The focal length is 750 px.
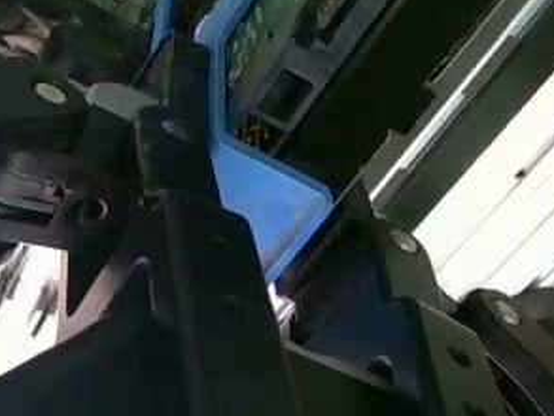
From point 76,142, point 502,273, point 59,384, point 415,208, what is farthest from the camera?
point 502,273

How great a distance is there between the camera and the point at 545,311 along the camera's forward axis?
636mm

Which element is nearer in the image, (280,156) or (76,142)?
(76,142)

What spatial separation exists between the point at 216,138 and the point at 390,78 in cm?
3.1

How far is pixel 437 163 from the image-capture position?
1.139 feet

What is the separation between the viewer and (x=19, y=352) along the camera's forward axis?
2.132 feet

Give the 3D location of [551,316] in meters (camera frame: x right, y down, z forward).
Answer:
(0.220, 0.087, 0.638)

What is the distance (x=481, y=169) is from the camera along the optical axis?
0.57 m

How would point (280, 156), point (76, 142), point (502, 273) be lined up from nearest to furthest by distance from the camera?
point (76, 142)
point (280, 156)
point (502, 273)

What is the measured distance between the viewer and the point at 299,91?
0.13m

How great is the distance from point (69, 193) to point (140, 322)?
0.03 metres

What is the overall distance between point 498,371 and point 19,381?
7.9cm

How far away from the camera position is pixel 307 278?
139 mm

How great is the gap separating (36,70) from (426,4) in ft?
0.20

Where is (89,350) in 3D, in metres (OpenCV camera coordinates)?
(-0.020, 0.015, 0.079)

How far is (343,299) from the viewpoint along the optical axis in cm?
12.9

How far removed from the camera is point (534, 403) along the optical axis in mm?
118

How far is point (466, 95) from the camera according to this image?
1.089ft

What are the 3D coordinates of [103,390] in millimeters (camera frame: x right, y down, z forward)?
(-18, 18, 76)

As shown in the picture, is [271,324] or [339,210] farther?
[339,210]

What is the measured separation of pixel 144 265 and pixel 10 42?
280 millimetres

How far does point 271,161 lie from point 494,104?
0.753 feet

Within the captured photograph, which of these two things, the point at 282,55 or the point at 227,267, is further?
the point at 282,55
